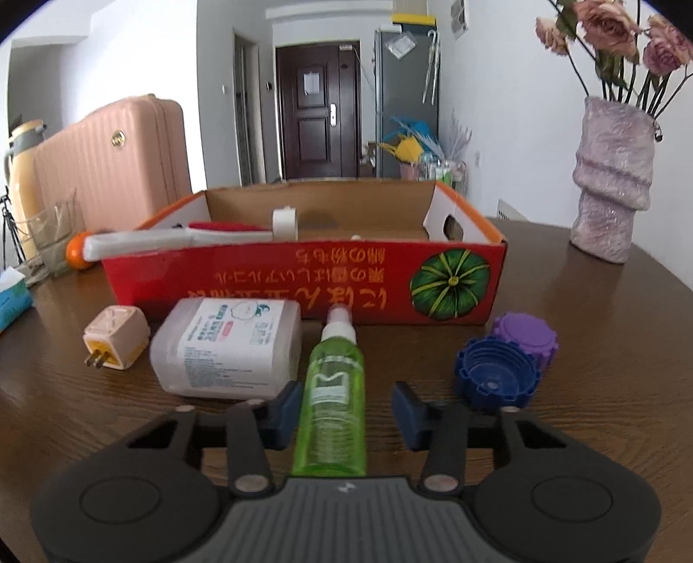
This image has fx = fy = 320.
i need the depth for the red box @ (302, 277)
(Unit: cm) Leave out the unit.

22.2

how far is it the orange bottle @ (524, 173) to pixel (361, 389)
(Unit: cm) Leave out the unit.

not in view

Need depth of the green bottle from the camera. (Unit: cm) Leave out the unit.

14.1

